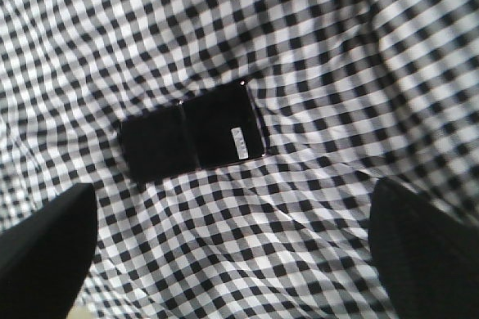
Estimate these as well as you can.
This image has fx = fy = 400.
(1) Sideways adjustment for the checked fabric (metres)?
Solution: 0.100 right
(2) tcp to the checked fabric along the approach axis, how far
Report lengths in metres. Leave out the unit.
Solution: 0.232
